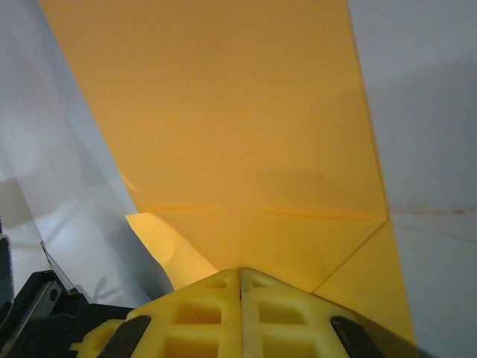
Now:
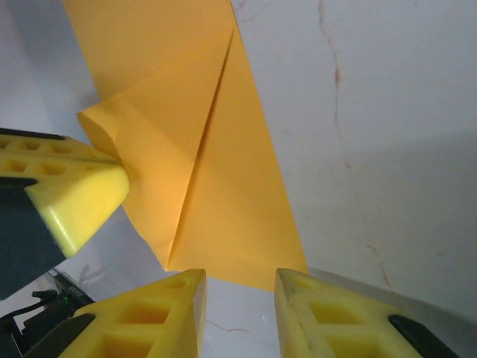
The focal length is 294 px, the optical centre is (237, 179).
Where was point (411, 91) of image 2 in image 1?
out of view
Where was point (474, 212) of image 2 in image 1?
out of view
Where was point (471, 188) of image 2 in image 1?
out of view
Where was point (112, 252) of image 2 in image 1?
hidden
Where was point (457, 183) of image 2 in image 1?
out of view
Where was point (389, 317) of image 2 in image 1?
on the gripper
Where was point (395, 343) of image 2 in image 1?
on the gripper
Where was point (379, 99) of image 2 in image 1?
out of view
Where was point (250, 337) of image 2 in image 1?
out of view
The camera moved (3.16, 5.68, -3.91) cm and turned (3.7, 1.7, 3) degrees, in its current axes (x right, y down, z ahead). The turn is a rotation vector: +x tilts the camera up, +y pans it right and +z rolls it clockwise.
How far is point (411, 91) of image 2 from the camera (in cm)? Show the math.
In image 1: out of view, so can't triangulate
Depth: about 6.3 cm
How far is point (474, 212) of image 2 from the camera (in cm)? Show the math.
In image 1: out of view, so can't triangulate
Depth: about 6.3 cm
